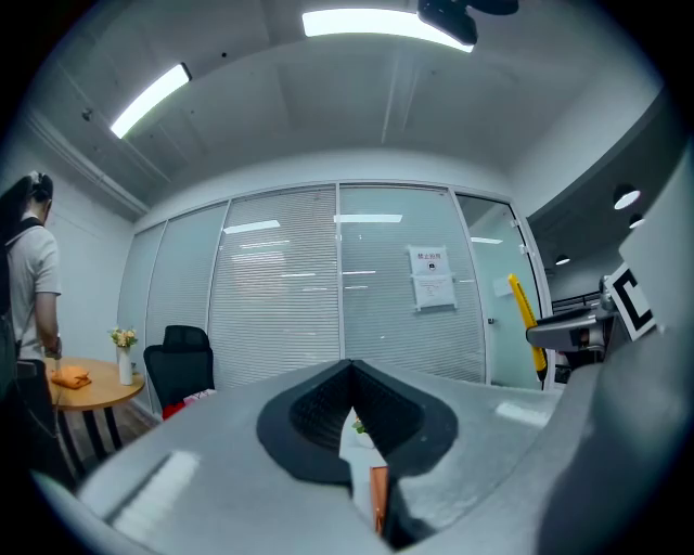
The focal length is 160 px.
The Euclidean distance from the surface at (251,261) to the surface at (396,296) measures 111 centimetres.
The estimated depth of the surface at (396,296) from the camera is 109 centimetres.
The surface at (251,261) has a depth from the camera of 115 centimetres.
The range from the camera to the surface at (325,359) is 98 centimetres.
Of the two, the surface at (410,287) and the surface at (329,140), the farther is the surface at (329,140).
The surface at (350,299) sits 108 centimetres from the camera.
